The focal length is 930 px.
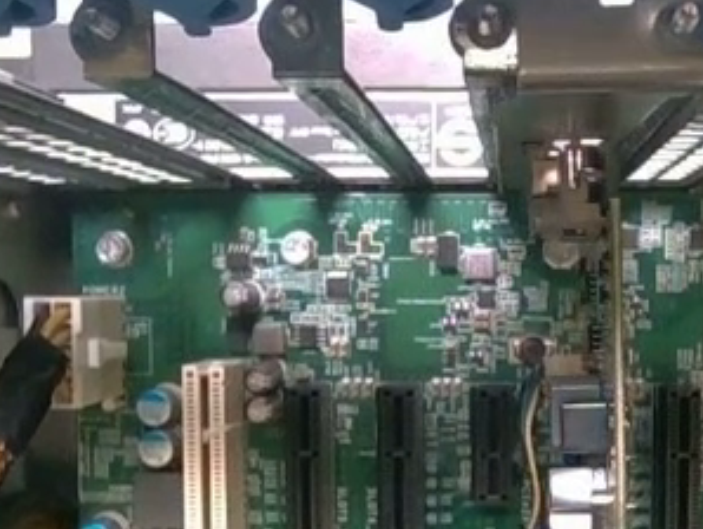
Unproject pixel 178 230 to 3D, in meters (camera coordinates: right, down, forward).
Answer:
(-0.038, -0.007, 0.218)

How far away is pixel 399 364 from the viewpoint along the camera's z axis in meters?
0.208

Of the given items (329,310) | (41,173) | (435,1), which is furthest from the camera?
(329,310)

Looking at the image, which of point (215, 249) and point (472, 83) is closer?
point (472, 83)

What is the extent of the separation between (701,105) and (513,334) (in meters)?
0.102

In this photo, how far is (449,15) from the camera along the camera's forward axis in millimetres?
99

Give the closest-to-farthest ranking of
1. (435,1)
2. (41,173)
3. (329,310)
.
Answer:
(435,1)
(41,173)
(329,310)

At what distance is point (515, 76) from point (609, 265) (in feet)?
0.332

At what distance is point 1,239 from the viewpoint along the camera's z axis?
0.686ft

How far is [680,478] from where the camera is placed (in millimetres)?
194

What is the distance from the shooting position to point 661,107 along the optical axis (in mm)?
113

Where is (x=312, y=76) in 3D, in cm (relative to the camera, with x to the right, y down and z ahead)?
(-0.4, -2.0, 10.4)

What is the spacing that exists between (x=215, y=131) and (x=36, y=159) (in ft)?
0.141

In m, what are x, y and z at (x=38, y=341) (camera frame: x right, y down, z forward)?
(-0.057, 0.014, 0.180)

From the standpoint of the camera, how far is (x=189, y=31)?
3.89 inches

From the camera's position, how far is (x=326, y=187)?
0.210 meters

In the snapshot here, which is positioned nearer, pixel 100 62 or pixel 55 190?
pixel 100 62

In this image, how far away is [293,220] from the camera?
0.701 ft

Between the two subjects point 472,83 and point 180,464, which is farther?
point 180,464

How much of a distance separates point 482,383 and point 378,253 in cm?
3.7

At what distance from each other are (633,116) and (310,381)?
0.112 m

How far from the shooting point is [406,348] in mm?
208
